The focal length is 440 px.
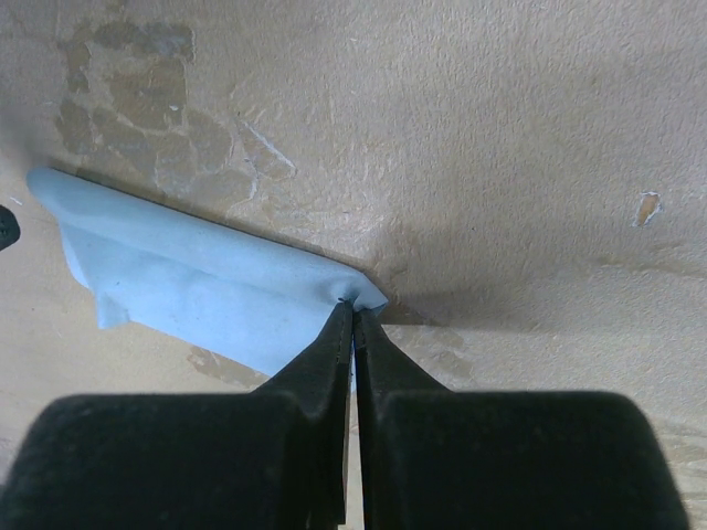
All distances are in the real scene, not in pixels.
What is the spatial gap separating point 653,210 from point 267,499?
0.112 m

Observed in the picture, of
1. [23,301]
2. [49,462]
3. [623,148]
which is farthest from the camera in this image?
[23,301]

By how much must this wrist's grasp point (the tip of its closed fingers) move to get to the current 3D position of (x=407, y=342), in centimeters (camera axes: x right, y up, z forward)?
(1.7, -1.0, 0.4)

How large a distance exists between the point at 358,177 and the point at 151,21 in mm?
71

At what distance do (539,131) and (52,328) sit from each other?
0.243m

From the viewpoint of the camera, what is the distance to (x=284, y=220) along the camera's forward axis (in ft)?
0.461

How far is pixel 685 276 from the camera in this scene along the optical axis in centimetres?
11.2

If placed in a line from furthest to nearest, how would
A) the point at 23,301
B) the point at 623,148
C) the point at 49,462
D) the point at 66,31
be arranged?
the point at 23,301
the point at 66,31
the point at 623,148
the point at 49,462

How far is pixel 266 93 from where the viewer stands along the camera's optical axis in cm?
11.9

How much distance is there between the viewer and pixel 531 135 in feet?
0.344

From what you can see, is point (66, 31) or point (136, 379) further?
point (136, 379)

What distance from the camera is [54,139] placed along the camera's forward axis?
0.495 ft

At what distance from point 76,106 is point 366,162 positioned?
10.0 centimetres

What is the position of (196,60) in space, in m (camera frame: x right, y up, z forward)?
(-0.046, 0.059, 0.120)

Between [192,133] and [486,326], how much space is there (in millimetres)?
110

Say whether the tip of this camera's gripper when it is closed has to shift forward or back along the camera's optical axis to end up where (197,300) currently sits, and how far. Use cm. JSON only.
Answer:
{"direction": "forward", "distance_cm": 2.1}

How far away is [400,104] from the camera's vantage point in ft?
0.361

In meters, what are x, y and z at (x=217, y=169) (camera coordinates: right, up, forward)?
(-0.046, 0.032, 0.137)

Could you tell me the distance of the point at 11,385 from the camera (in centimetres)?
27.7

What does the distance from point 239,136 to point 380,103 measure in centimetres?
4.5

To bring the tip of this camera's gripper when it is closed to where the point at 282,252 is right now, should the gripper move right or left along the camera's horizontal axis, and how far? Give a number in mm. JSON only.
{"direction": "left", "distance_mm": 25}

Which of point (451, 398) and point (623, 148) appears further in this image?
point (623, 148)

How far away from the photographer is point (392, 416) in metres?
0.035

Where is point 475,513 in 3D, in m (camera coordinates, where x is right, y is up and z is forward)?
(0.008, -0.017, 0.029)

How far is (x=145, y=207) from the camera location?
0.500 ft

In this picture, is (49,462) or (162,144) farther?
(162,144)

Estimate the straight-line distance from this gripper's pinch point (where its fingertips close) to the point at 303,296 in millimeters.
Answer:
20
